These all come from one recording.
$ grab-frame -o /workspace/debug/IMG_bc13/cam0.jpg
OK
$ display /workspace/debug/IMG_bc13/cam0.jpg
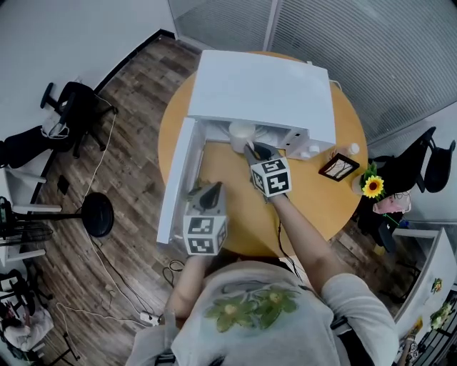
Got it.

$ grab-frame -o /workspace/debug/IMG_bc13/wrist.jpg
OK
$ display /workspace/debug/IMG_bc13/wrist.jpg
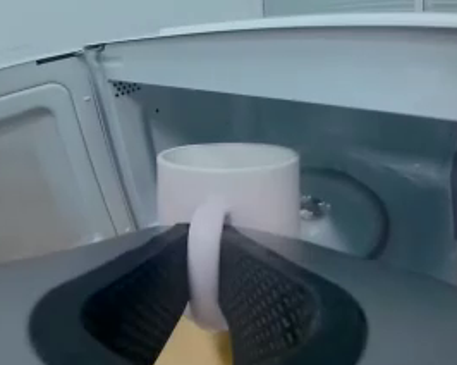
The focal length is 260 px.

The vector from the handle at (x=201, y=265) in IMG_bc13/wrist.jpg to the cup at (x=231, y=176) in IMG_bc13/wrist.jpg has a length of 4.1cm.
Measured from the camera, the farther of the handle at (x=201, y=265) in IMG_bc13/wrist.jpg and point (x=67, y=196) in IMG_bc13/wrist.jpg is point (x=67, y=196) in IMG_bc13/wrist.jpg.
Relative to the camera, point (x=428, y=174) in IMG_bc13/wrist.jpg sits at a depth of 31.4cm.
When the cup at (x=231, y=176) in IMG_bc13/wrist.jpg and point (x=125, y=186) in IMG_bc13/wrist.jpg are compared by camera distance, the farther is point (x=125, y=186) in IMG_bc13/wrist.jpg.
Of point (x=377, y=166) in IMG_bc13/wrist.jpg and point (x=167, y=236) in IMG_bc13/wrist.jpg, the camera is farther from point (x=377, y=166) in IMG_bc13/wrist.jpg.
